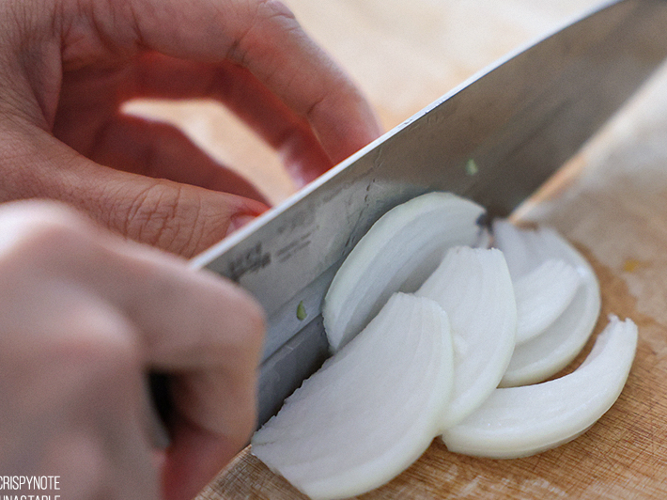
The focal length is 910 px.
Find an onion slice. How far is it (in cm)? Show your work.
Position in the image: (365, 406)
Endpoints: (292, 483), (446, 316)
Size in pixels = sqrt((446 - 292)**2 + (483 - 316)**2) = 227 px
True size ~ 6.3 cm
Depth = focal length * true size / size in pixels = 910 * 6.3 / 227 = 25.3 cm
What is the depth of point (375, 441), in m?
0.245
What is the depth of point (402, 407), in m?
0.248
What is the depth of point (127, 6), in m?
0.296
